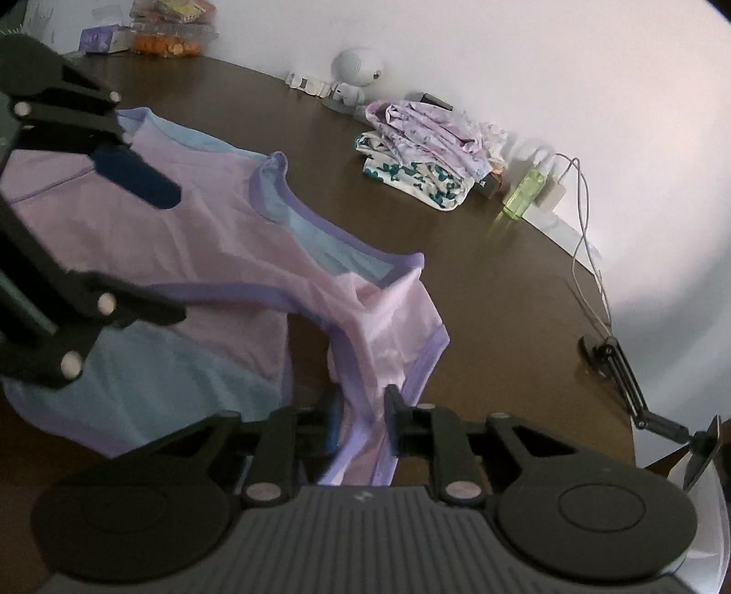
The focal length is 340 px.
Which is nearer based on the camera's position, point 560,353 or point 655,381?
point 560,353

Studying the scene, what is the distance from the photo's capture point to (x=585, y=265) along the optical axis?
0.513 metres

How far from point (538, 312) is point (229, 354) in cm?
29.8

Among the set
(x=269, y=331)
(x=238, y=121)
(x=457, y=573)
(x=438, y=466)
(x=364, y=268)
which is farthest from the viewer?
(x=238, y=121)

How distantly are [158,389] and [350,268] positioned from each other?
0.153m

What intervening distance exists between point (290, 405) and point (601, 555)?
0.468ft

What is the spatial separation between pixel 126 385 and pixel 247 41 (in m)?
0.803

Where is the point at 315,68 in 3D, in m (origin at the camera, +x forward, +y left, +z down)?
(0.567, 0.103, -0.496)

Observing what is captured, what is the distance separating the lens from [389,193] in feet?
1.192

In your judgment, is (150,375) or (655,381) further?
(655,381)

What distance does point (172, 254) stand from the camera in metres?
0.187

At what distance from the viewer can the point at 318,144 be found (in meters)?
0.389

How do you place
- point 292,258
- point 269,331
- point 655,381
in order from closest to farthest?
point 269,331 < point 292,258 < point 655,381

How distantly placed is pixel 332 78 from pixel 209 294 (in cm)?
60.7

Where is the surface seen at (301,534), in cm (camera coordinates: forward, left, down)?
(4.4, 1.0, 3.5)

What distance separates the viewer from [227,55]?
60.1cm

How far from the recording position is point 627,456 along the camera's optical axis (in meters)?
0.233

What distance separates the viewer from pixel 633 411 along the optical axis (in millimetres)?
279

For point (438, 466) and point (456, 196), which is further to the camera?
point (456, 196)

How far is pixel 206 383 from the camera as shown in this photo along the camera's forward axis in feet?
0.475

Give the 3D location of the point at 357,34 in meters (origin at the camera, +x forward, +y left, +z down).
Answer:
(0.498, 0.016, -0.529)

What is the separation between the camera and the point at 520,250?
415 mm

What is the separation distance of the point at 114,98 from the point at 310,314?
0.523 feet
